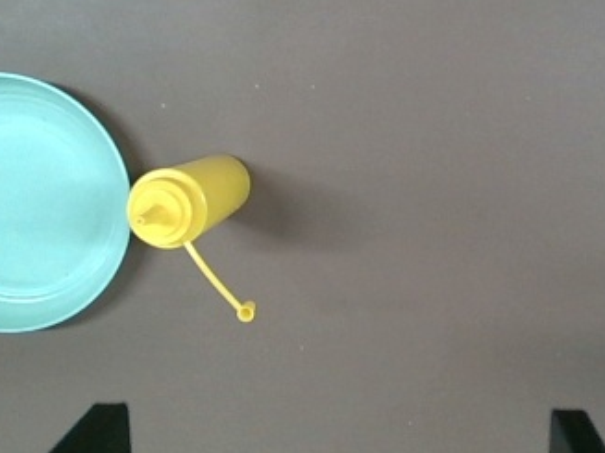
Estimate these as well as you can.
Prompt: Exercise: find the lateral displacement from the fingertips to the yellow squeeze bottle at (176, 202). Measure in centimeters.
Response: left 11.2

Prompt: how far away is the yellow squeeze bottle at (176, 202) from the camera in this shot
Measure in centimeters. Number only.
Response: 41.3

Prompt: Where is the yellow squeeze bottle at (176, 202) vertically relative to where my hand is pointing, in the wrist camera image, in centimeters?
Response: up 0.9

